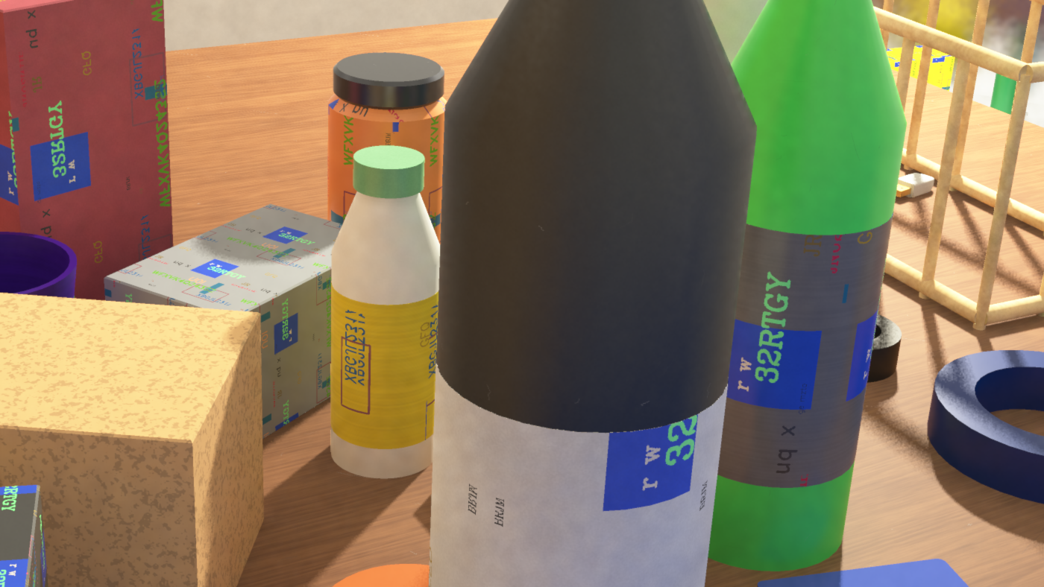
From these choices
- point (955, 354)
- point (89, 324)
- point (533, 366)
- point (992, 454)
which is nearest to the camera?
point (533, 366)

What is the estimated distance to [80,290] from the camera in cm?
77.5

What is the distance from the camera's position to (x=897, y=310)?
916mm

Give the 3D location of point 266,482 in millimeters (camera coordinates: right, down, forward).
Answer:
(-112, 83, 710)

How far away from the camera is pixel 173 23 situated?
3783 millimetres

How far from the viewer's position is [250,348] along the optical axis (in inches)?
24.76

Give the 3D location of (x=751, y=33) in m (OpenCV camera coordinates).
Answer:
(0.087, -0.099, 0.612)

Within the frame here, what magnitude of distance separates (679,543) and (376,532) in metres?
0.231

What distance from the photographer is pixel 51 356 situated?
59.7 cm

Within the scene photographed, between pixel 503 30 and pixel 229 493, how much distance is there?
0.826 feet

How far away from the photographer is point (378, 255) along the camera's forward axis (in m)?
0.677

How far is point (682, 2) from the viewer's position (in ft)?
1.396

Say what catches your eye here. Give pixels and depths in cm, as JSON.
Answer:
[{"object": "bottle", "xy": [385, 319], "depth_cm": 68.6}]

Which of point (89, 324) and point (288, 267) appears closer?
point (89, 324)

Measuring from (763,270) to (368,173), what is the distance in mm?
171

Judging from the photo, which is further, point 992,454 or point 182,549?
point 992,454

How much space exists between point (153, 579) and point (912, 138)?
72.3 centimetres

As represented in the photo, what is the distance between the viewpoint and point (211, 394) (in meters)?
0.576
